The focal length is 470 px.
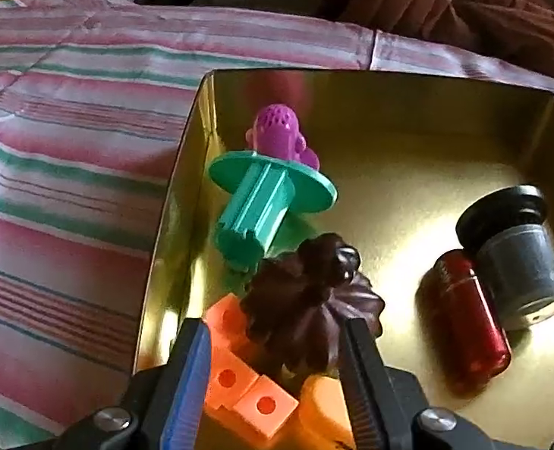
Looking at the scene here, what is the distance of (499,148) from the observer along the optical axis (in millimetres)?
343

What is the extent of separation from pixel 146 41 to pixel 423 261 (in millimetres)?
371

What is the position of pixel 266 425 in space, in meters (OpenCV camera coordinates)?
(-0.004, 0.081, 0.177)

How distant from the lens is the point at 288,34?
46.6cm

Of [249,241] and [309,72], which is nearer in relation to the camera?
[249,241]

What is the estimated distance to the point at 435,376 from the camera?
0.725 ft

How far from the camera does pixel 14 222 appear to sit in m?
0.290

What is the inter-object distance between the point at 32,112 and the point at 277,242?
0.882 feet

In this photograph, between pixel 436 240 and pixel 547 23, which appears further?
pixel 547 23

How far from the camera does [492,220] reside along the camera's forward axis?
0.236 metres

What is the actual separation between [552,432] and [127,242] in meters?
0.270

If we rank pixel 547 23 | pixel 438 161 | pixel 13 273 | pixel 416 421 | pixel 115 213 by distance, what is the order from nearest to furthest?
pixel 416 421 < pixel 13 273 < pixel 115 213 < pixel 438 161 < pixel 547 23

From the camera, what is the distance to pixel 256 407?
0.181 meters

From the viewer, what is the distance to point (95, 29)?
49.4cm

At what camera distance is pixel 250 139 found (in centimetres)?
30.4

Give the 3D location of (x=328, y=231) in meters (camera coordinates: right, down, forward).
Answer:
(0.032, 0.004, 0.286)

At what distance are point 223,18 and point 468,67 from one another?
278mm
